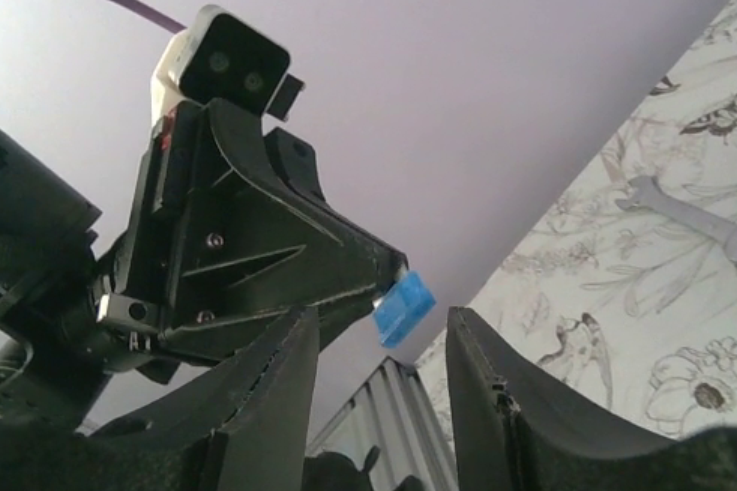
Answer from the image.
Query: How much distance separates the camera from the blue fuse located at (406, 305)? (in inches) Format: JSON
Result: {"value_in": 6.0}
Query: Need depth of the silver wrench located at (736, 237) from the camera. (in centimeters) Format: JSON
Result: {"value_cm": 43.0}
